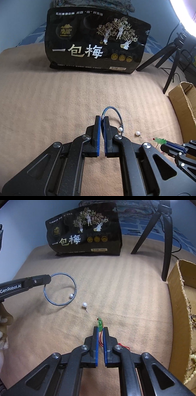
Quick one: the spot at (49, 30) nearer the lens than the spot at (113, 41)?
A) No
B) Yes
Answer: B) Yes
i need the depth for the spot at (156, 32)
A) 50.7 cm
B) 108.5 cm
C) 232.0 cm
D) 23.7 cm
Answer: B) 108.5 cm
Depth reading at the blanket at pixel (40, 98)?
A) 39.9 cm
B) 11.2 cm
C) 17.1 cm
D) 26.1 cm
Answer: C) 17.1 cm
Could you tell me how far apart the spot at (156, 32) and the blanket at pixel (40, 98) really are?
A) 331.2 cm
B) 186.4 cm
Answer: B) 186.4 cm
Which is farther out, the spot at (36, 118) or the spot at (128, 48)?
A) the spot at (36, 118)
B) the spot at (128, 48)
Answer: B) the spot at (128, 48)
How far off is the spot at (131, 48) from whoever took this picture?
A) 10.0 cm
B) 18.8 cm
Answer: B) 18.8 cm
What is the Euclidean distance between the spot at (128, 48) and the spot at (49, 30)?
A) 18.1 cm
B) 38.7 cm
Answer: A) 18.1 cm
